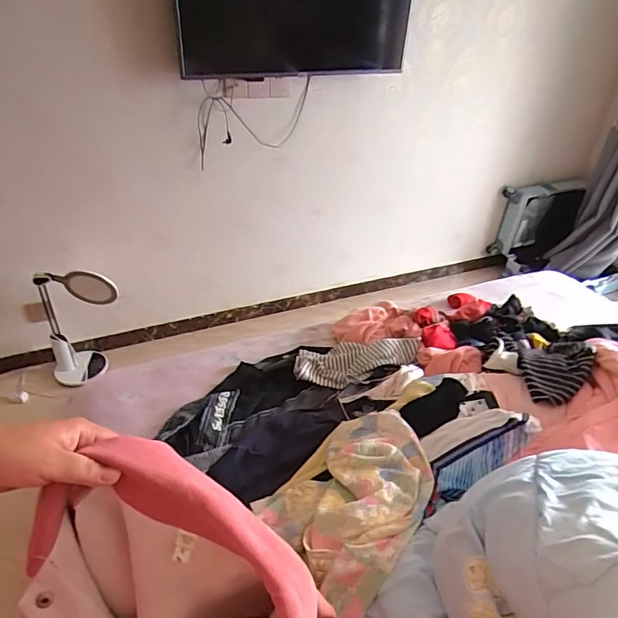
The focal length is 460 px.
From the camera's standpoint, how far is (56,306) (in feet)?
5.724

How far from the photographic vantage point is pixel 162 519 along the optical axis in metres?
0.418

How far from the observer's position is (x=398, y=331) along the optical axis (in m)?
1.290

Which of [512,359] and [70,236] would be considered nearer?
[512,359]

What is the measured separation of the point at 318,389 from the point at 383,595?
1.788ft

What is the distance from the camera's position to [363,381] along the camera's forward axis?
1.172 meters

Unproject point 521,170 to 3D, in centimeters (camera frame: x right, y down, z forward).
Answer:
(103.1, -66.9, 223.7)

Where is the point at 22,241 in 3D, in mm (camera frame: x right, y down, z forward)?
(-1005, -239, 1622)

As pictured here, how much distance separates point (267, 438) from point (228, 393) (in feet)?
0.631

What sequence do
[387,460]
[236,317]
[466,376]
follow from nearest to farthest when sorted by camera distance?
[387,460], [466,376], [236,317]

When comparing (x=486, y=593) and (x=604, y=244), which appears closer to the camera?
(x=486, y=593)

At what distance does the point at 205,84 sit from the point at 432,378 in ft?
3.930

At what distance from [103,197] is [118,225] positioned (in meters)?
0.108

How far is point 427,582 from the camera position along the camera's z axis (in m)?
0.682

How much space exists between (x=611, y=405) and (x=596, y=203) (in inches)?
67.14

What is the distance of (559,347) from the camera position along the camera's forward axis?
1111 mm

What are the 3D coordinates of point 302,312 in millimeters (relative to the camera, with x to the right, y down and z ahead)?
(-29, 17, 2226)

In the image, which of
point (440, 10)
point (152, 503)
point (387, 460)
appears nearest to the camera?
point (152, 503)

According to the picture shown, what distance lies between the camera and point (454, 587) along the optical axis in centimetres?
60.5

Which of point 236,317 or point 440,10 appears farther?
point 236,317

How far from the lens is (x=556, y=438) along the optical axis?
85.8cm

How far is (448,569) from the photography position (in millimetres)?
624

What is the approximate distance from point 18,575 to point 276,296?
4.460 feet
